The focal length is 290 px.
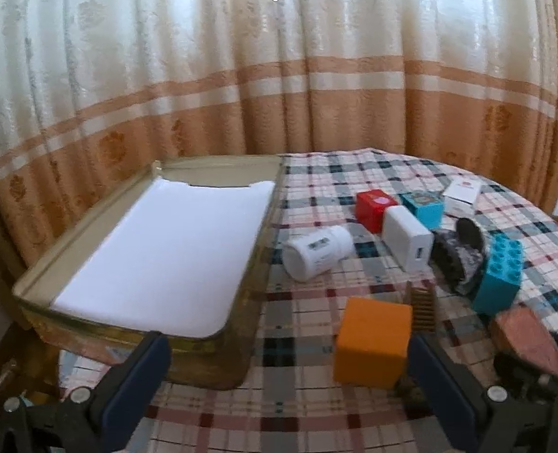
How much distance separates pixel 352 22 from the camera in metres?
0.428

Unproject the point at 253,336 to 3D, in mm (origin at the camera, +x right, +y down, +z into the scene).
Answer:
(-17, 73, 181)

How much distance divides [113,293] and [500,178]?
88.4 cm

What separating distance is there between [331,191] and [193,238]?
19.5 centimetres

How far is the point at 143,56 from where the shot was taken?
17.22 inches

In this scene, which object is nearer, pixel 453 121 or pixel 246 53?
pixel 246 53

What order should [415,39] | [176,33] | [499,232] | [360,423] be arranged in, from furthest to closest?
[176,33], [415,39], [499,232], [360,423]

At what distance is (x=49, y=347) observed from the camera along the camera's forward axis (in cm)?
16.7

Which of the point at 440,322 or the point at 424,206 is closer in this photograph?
the point at 440,322

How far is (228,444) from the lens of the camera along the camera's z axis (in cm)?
11.7

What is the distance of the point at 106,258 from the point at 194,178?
17.8 cm

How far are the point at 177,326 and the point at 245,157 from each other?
250 millimetres

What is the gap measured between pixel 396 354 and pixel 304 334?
76 millimetres

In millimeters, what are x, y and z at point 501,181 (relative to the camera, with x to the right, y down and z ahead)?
(614, -141, 613)

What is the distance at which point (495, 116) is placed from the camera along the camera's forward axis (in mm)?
564

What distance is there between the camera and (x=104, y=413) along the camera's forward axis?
5.3 centimetres

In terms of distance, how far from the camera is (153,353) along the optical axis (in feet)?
0.278

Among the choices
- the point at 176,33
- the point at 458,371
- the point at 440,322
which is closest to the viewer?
the point at 458,371

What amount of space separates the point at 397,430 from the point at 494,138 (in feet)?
2.607

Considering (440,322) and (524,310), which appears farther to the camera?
(440,322)

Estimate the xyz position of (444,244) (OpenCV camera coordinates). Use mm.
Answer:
(141, 12, 215)

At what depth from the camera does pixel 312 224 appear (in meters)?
0.312

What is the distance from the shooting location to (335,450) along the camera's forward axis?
0.111 metres
